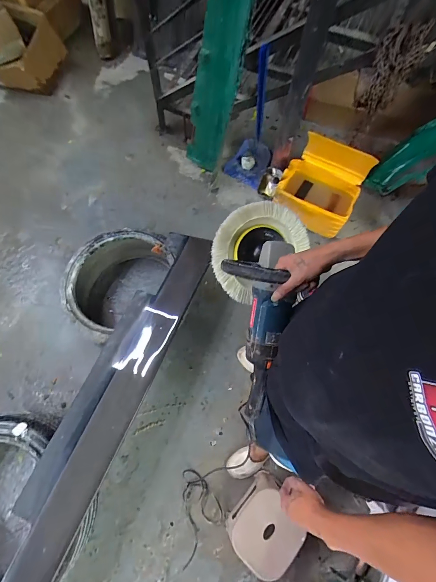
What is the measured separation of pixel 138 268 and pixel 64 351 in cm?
57.2

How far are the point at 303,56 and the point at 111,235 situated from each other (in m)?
1.092

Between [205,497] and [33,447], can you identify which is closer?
[33,447]

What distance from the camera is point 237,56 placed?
1.160 meters

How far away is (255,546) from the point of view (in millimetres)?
1078

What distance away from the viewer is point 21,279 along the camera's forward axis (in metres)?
1.647

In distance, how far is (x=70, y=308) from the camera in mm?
1346

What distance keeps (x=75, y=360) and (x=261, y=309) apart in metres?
1.255

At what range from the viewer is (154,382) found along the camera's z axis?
1.392m

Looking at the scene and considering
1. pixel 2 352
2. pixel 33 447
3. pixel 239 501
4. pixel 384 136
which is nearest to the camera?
pixel 33 447

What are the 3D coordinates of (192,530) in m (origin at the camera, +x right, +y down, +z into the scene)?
(-0.107, 0.994, 1.236)

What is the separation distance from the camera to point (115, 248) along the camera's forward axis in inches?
59.93

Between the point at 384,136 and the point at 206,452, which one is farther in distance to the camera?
the point at 384,136

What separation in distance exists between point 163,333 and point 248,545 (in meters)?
0.864

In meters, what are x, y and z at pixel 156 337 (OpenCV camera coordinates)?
(-0.284, 0.214, 1.366)

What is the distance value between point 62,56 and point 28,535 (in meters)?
2.728

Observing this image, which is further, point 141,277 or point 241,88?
point 141,277

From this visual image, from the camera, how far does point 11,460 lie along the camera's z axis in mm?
1312

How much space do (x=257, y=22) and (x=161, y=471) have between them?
2.113m

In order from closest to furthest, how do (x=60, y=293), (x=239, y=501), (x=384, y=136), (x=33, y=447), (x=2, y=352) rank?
(x=33, y=447) → (x=239, y=501) → (x=60, y=293) → (x=2, y=352) → (x=384, y=136)

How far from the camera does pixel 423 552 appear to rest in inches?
13.31

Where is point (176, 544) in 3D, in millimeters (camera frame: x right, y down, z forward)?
(-171, 1040, 1221)

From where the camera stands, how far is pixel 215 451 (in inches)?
52.38
